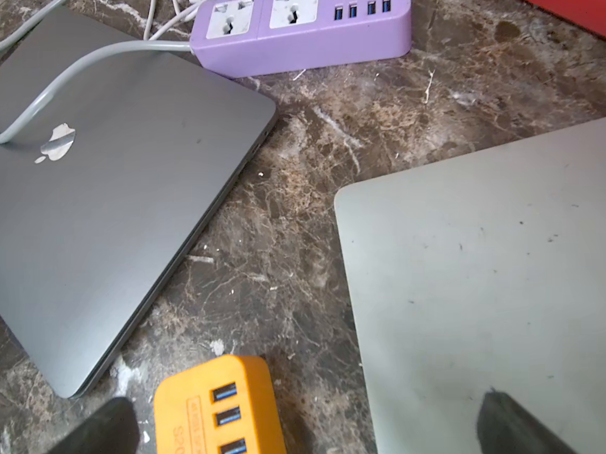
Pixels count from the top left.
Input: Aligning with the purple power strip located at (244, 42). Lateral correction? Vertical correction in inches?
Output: left by 1.8 in; up by 3.0 in
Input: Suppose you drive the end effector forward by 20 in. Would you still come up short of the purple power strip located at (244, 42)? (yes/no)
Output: no
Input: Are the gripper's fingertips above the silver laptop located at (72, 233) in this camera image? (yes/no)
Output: no
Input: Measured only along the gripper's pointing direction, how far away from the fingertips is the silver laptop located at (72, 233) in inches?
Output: about 5.8 in
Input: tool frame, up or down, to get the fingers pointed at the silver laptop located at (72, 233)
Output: down
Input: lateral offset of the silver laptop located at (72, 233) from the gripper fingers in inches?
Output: left by 6.5 in
